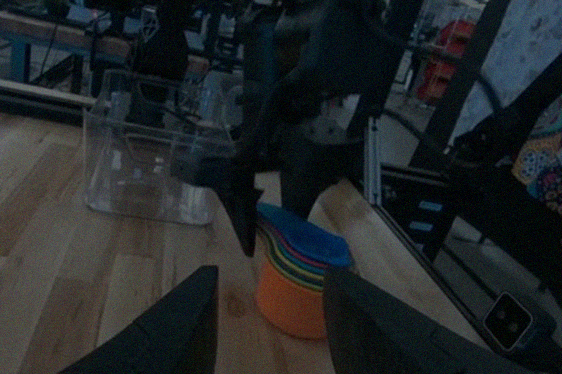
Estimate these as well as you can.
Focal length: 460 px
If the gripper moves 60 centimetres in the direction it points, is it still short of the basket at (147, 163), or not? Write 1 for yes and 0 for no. 0
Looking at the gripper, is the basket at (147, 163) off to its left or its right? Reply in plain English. Left.
